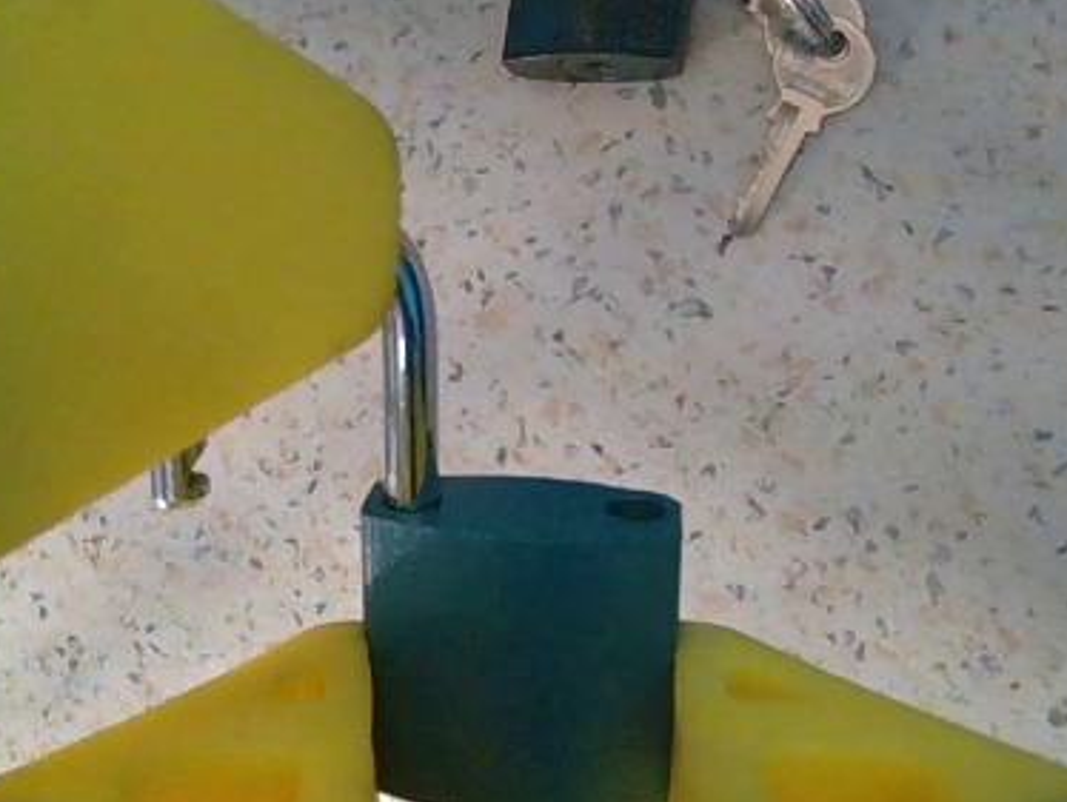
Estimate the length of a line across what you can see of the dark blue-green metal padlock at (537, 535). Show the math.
Real size ≈ 2.4 cm
Endpoints: (360, 525), (679, 544)
Size in the image = sqrt((679 - 360)^2 + (544 - 525)^2) = 320 px
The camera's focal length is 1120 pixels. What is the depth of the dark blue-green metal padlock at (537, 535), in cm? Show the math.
Distance = focal length * real size / size in the image = 1120 * 2.4 / 320 = 8.4 cm
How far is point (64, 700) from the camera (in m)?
0.220
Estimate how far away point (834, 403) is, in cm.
17.7
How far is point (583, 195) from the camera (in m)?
0.199
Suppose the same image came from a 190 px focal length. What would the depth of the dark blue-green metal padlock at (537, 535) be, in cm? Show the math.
Distance = focal length * real size / size in the image = 190 * 2.4 / 320 = 1.4 cm
